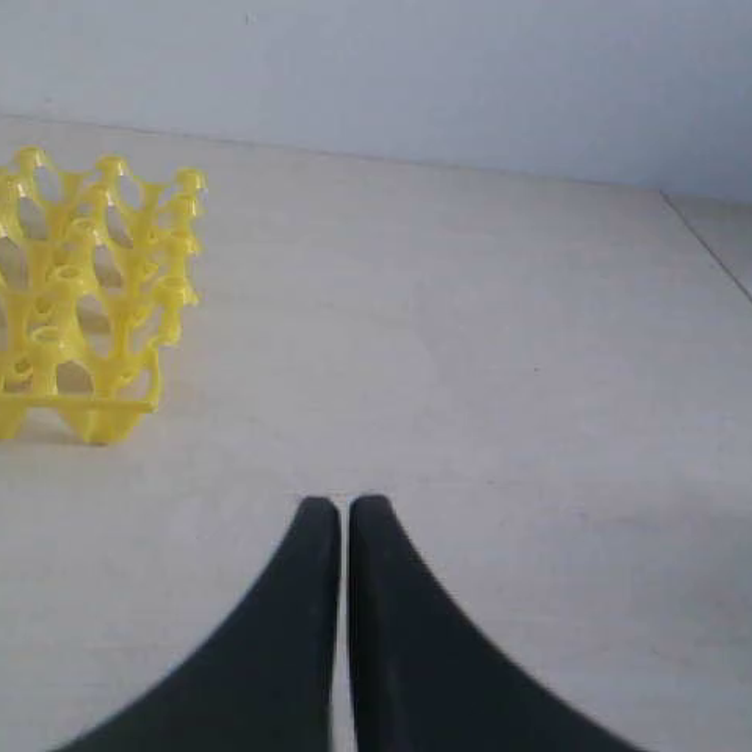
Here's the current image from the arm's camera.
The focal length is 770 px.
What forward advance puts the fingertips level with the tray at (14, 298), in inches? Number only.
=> 11.4
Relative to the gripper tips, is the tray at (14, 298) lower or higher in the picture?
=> higher
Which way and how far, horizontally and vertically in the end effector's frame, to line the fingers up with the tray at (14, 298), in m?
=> 0.174 left and 0.047 down
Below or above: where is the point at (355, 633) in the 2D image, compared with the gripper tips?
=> below
